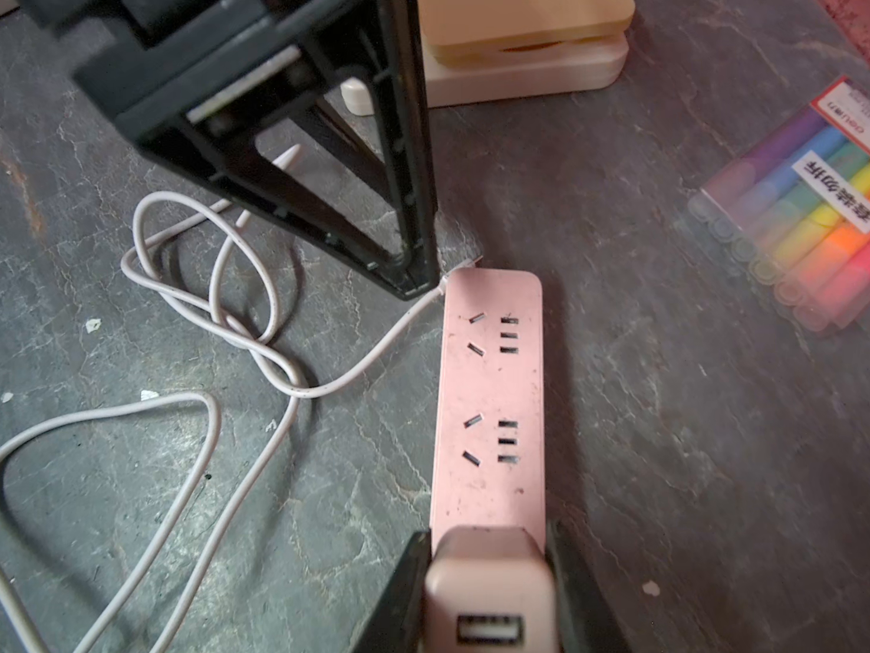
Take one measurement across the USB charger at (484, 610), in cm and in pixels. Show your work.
Real span ≈ 2.4 cm
Endpoints: (424, 610), (556, 610)
Span in the image = 556 − 424 = 132 px
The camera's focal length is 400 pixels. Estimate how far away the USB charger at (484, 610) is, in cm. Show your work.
Depth = focal length × real span ÷ span in the image = 400 × 2.4 ÷ 132 = 7.3 cm
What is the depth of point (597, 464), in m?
0.186
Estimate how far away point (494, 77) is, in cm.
23.3
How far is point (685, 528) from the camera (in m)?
0.179
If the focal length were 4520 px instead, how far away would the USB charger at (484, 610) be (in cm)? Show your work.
Depth = focal length × real span ÷ span in the image = 4520 × 2.4 ÷ 132 = 82.2 cm
